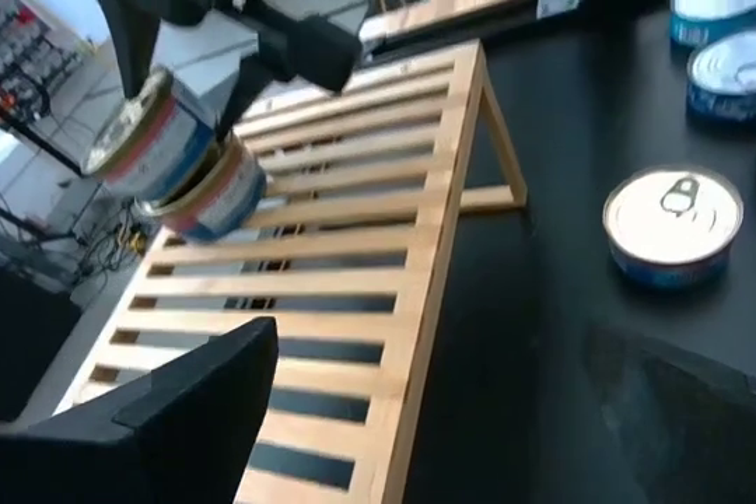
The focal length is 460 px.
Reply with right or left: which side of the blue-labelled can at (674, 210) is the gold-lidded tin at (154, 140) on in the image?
left
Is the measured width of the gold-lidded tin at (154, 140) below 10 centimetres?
Yes.
